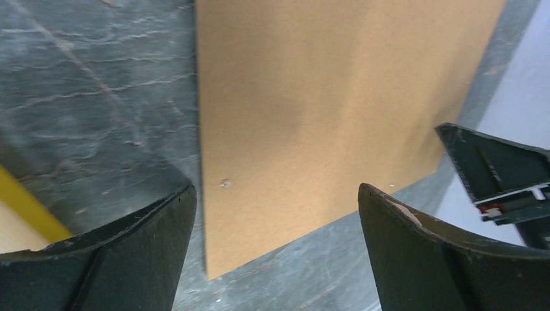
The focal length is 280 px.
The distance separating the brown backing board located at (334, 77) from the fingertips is 8.4 centimeters.
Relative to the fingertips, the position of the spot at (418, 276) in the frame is lower.
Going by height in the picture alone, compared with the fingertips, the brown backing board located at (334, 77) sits higher.
